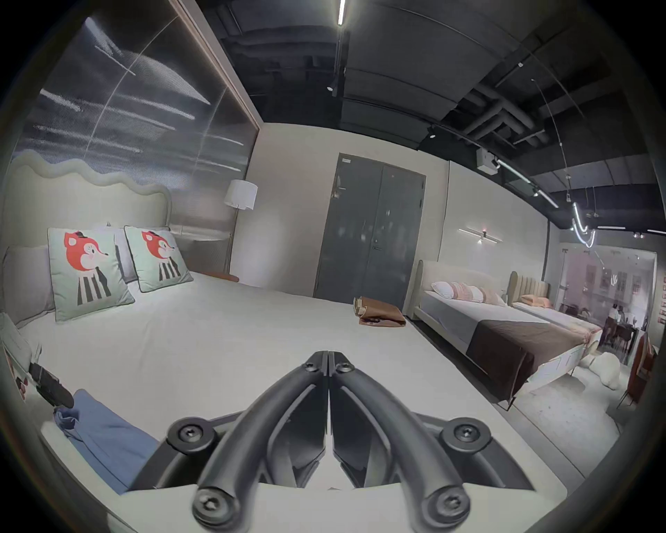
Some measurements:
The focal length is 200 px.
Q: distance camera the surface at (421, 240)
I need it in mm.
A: Close to 2903 mm.
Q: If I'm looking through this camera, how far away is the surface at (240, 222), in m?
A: 2.743 m.
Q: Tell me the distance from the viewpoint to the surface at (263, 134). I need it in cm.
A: Depth: 262.3 cm.
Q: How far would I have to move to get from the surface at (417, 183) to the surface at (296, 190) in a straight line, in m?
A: Approximately 1.903 m.
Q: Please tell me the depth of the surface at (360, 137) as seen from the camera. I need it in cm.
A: About 268.2 cm.
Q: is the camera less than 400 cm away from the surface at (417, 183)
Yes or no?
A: yes
